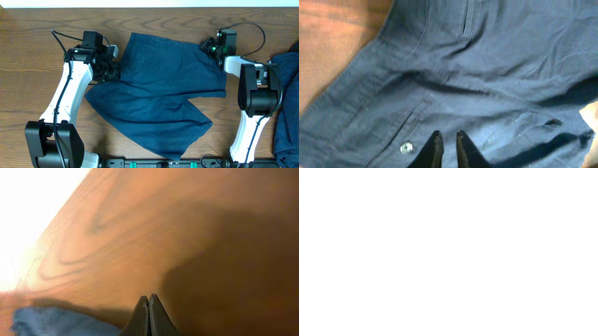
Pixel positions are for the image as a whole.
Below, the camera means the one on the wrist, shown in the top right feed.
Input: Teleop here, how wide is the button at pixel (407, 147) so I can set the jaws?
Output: 1.9 cm
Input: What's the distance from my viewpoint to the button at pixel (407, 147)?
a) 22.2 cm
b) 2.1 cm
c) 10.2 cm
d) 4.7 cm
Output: a
